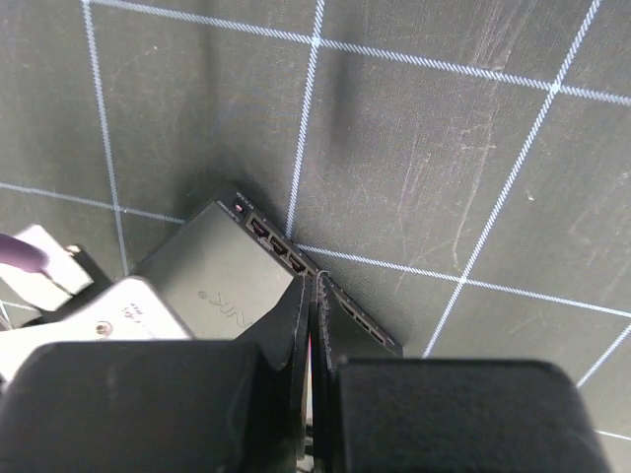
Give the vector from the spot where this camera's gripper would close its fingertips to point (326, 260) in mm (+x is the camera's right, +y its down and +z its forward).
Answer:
(9, -4, 79)

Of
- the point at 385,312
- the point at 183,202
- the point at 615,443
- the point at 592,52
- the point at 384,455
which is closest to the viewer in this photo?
the point at 384,455

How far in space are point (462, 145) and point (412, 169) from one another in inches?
1.01

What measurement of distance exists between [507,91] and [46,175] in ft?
0.813

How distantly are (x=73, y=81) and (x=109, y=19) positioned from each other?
0.128 feet

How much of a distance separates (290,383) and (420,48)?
6.20 inches

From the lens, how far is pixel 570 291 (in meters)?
0.216

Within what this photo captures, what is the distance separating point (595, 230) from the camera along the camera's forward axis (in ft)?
0.637

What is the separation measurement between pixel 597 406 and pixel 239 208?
0.276 m

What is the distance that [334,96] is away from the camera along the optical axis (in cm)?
17.6

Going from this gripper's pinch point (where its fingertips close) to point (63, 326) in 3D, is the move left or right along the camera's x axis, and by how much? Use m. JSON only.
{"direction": "left", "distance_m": 0.081}

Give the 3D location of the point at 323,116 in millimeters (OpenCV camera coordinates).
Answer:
(3, -56, 182)

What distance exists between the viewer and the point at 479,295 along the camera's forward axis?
0.226 m

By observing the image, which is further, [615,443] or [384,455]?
[615,443]

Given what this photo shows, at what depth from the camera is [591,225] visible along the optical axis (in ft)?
0.634

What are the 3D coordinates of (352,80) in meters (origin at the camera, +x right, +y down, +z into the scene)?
(0.016, -0.070, 0.172)

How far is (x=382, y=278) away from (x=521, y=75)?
0.125 meters

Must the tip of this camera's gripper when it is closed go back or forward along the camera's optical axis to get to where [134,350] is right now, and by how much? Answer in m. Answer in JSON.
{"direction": "back", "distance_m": 0.116}

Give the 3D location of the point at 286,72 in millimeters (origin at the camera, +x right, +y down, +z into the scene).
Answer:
(-14, -74, 174)

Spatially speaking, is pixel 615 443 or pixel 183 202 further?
pixel 615 443

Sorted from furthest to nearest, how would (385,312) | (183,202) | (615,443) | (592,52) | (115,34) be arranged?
1. (615,443)
2. (385,312)
3. (183,202)
4. (115,34)
5. (592,52)

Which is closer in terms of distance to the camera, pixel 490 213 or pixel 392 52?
pixel 392 52

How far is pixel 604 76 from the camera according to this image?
0.516ft

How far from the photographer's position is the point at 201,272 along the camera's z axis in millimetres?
213

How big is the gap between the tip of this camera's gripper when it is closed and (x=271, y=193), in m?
0.075

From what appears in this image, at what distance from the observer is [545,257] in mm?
207

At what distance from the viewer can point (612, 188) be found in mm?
182
